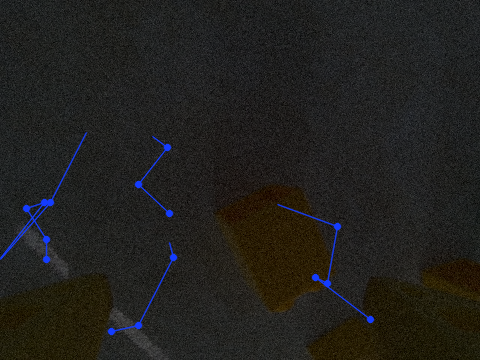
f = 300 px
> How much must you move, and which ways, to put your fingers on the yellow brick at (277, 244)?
Right: 1.5 cm, then up: 0.2 cm, then forward: 2.0 cm.
